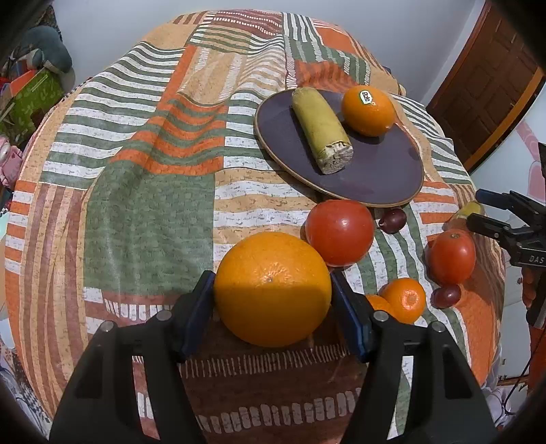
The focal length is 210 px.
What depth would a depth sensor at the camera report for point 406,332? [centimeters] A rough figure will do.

6

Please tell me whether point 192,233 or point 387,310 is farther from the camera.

point 192,233

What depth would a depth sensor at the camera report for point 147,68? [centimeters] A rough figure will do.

21

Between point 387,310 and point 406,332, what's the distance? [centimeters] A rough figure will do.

4

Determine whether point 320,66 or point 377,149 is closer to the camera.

point 377,149

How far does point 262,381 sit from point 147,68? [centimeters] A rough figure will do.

39

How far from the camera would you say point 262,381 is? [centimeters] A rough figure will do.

9

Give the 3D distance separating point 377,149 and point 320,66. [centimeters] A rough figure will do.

21

